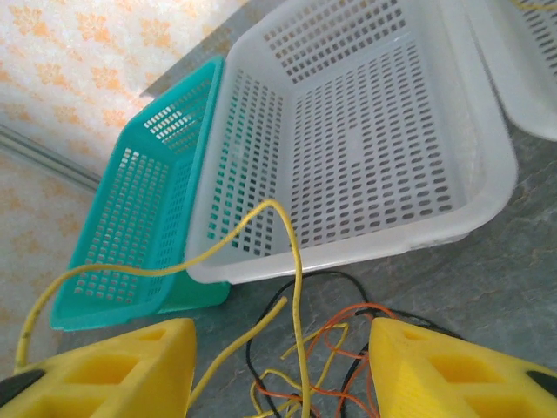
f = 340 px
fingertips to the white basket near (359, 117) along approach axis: 336mm
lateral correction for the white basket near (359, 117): right
